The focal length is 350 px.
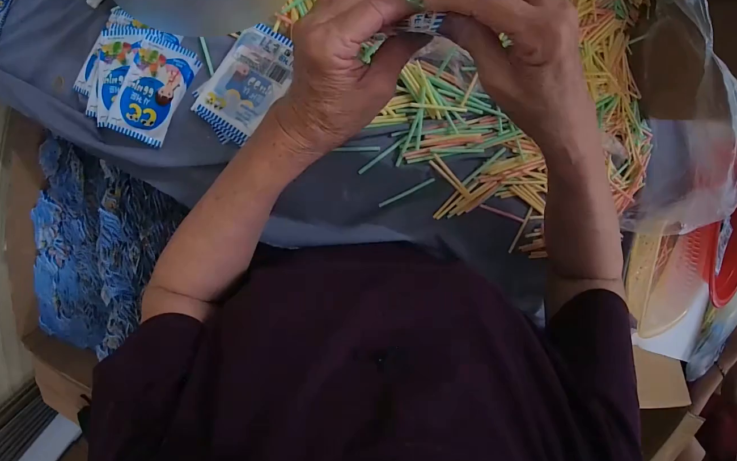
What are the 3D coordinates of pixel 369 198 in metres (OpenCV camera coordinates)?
(0.001, -0.031, 0.345)

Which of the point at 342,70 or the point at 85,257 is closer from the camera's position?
the point at 342,70

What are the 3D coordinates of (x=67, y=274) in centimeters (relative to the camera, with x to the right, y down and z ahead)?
(-65.2, 11.7, 55.4)

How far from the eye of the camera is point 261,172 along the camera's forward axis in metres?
0.236

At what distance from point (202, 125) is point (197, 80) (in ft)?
0.167

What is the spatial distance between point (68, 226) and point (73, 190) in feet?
0.292

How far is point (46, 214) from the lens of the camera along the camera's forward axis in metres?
0.509

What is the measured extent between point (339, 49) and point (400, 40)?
5.2 centimetres

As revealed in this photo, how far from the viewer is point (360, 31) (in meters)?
0.176

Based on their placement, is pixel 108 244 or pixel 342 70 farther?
pixel 108 244

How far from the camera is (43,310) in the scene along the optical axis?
1.832 feet

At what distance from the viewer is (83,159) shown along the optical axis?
1.664ft

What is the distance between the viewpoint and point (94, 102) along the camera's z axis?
0.259 m

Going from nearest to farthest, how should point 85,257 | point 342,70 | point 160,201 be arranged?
point 342,70, point 160,201, point 85,257

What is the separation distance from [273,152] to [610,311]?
0.967 ft

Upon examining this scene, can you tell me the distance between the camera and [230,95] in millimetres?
294

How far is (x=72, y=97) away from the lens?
0.273m

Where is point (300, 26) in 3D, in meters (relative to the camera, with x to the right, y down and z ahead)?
(-0.038, -0.122, 0.182)

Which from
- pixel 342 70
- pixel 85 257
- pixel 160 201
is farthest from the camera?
pixel 85 257

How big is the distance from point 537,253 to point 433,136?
7.48 inches

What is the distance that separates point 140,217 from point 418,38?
1.661ft

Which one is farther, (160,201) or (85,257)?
(85,257)

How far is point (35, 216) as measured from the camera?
0.494 metres
